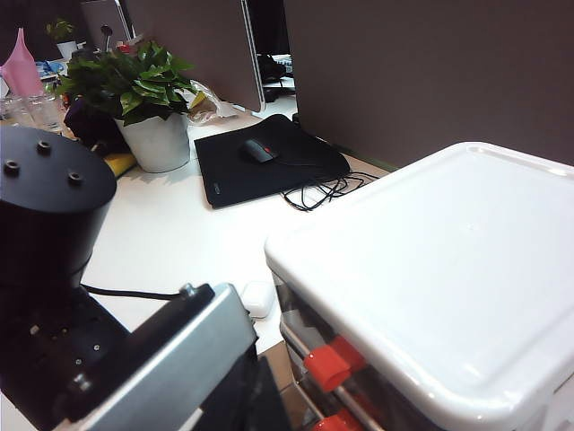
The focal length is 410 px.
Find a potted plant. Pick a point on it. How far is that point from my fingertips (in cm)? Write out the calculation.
Where the fingertips would meet: at (254, 373), depth ≈ 9.6 cm
Potted plant: at (138, 89), depth ≈ 80.0 cm
Ahead = object depth - fingertip depth = 80.0 - 9.6 = 70.4 cm
Right of the fingertips ≈ -29.1 cm
Down from the fingertips ≈ -28.1 cm
Total distance = √(ahead² + right² + down²) = √(70.4² + (-29.1)² + (-28.1)²) = 81.2 cm
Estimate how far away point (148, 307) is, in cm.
55.5
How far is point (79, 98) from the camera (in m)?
0.859
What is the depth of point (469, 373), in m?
0.130
